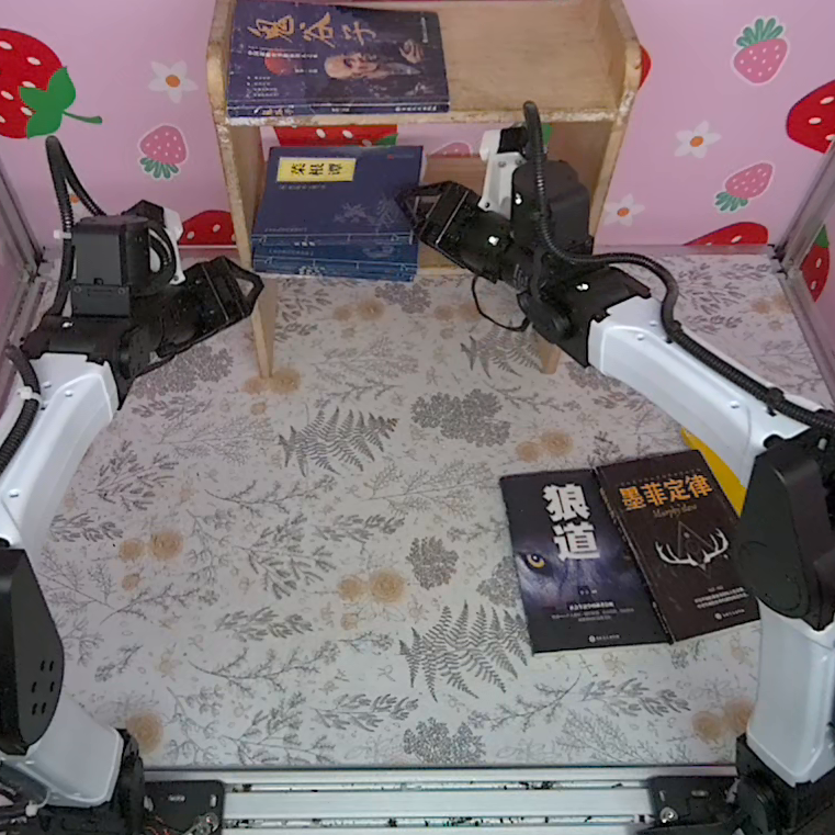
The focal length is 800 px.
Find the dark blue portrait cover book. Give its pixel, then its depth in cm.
(286, 57), 78.7 cm
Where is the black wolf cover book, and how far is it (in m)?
(580, 588), 0.886 m
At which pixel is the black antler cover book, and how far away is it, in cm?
(665, 508), 94.4 cm
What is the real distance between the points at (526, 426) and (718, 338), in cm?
33.1
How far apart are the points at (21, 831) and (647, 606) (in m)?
0.661
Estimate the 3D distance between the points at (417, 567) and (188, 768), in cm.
31.2
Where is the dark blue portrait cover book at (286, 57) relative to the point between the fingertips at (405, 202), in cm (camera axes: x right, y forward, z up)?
-12.0, -7.7, 13.0
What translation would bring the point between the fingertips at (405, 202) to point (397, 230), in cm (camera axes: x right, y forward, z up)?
-0.8, -0.4, -3.1
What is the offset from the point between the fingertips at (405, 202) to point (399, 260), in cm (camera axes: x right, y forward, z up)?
-0.5, 3.0, -6.0
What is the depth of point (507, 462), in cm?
100.6
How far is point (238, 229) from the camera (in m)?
0.878
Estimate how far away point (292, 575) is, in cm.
91.6
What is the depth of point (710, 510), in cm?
95.4
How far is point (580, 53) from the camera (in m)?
0.830
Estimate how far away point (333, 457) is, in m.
1.018
